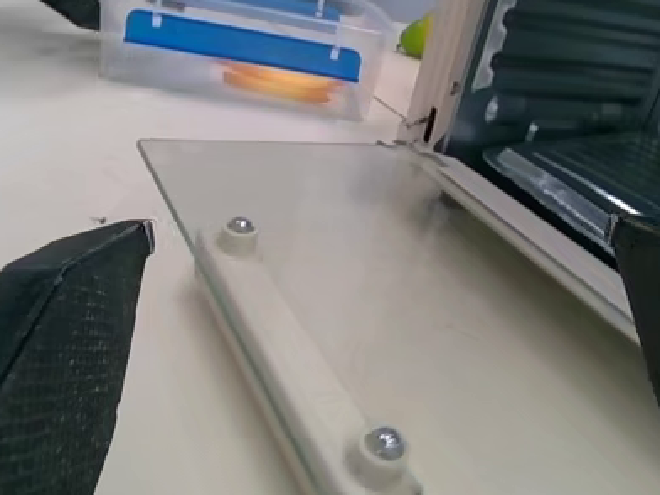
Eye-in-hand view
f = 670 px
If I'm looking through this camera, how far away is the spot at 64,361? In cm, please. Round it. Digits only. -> 7
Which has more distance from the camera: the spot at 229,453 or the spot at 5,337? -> spot at 229,453
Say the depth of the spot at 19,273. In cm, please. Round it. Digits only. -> 8
